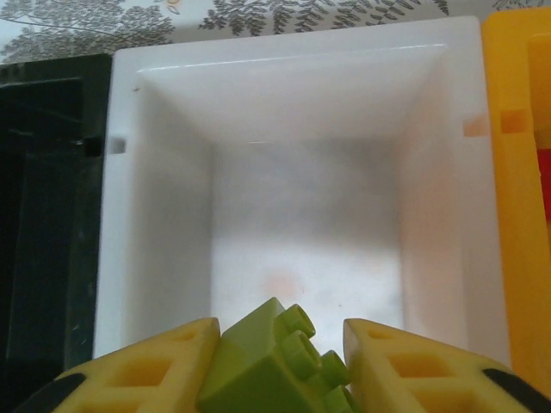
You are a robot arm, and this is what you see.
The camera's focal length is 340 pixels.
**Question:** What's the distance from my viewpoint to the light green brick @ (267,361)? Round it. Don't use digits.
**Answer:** seven centimetres

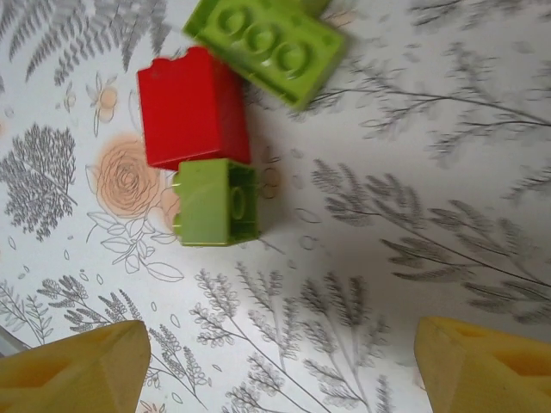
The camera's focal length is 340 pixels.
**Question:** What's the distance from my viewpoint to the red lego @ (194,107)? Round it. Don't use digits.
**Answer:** twelve centimetres

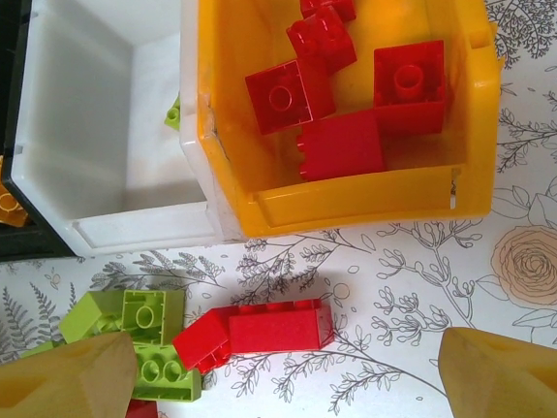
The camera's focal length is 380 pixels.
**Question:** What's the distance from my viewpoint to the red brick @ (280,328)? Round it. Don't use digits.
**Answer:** nineteen centimetres

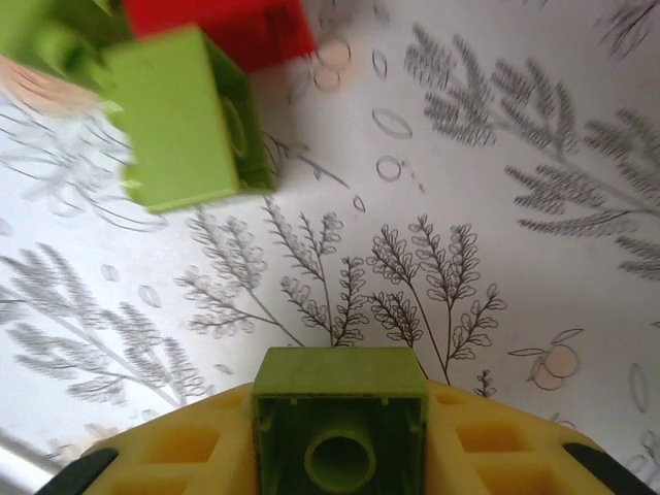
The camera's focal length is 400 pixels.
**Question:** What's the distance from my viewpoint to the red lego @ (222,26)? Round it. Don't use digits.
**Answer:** eight centimetres

